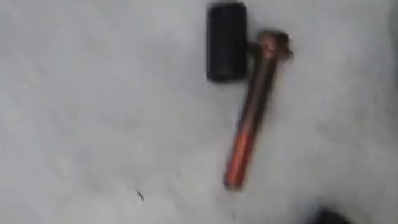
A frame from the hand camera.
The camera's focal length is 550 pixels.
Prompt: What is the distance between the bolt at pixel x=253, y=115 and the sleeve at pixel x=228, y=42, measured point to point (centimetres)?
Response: roughly 3.8 centimetres

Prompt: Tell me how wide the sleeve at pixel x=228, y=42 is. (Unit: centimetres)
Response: roughly 2.0 centimetres

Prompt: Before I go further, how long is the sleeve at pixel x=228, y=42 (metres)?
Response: roughly 0.039 metres

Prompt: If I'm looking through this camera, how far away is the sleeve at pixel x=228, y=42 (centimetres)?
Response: roughly 27.0 centimetres

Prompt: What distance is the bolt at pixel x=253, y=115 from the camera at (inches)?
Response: roughly 10.6 inches

